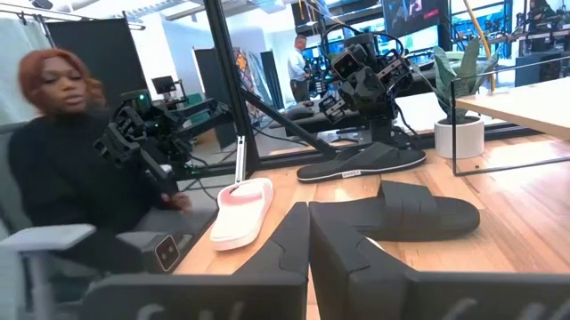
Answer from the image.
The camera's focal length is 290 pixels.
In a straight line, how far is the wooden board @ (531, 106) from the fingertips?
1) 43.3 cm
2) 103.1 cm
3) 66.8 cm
1) 43.3 cm
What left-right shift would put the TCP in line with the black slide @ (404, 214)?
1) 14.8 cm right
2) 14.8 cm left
1) 14.8 cm right
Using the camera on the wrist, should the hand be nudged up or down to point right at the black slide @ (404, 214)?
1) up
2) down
2) down
